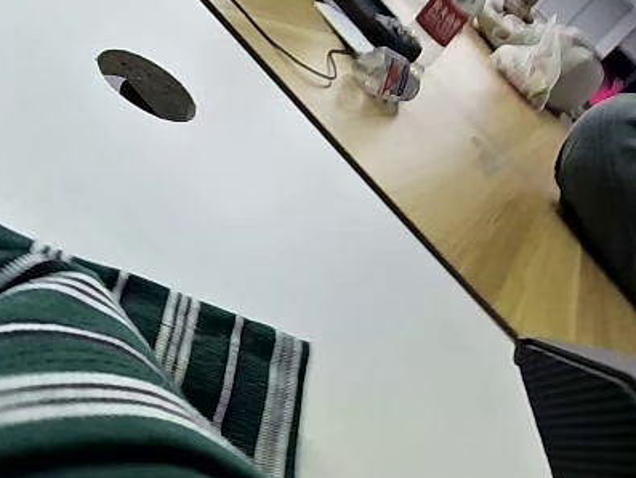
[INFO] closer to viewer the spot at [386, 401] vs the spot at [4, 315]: the spot at [4, 315]
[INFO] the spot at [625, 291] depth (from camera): 25 inches
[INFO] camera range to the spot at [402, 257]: 12 inches
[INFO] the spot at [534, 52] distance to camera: 51 inches
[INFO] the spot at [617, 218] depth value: 25 inches
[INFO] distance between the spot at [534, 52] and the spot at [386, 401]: 52 inches
